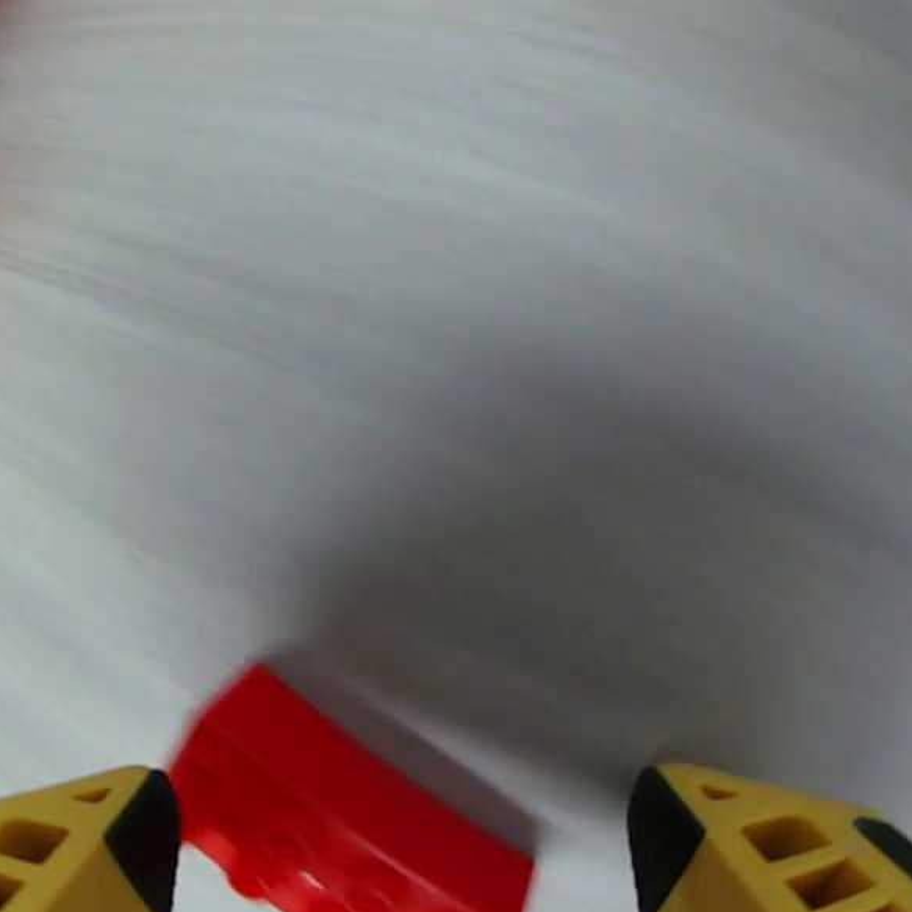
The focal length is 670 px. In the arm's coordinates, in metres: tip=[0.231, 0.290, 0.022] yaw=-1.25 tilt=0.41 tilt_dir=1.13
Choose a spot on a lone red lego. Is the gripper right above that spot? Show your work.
Lone red lego: pixel (340, 829)
Where the gripper would land: (451, 769)
Error right in the picture: about -0.013 m
Error up in the picture: about -0.003 m
Picture right, in the arm's axes = (cos(yaw), sin(yaw)) = (cos(-1.25), sin(-1.25)) = (0.315, -0.949)
Picture up, in the arm's axes = (-sin(yaw), cos(yaw)) = (0.949, 0.315)
Move = error right * picture right + error up * picture up = -0.013 * (0.315, -0.949) + (-0.003) * (0.949, 0.315) = (-0.007, 0.011) m
New position = tip + move = (0.231, 0.290) + (-0.007, 0.011) = (0.224, 0.301) m
Distance to move = sqrt((-0.007)^2 + 0.011^2) = 0.013 m
Lined up (within 0.02 m)? 0.013 < 0.02, so yes
